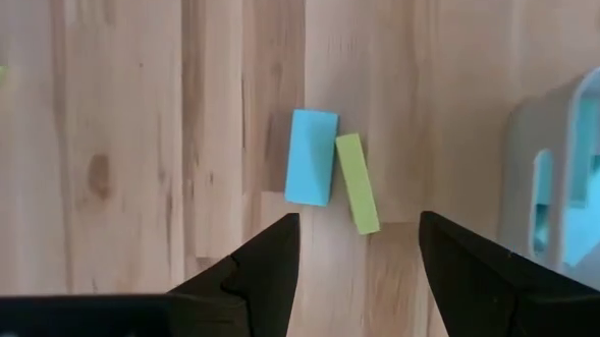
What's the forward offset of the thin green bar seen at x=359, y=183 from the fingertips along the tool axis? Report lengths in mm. 89
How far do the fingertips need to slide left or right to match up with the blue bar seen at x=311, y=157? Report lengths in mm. left 24
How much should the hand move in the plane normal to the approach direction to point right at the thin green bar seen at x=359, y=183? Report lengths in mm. right 6; down 23
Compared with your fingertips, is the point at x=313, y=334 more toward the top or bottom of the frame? bottom
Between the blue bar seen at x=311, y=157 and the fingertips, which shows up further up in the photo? the blue bar seen at x=311, y=157
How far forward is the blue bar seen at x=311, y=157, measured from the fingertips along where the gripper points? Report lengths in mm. 108
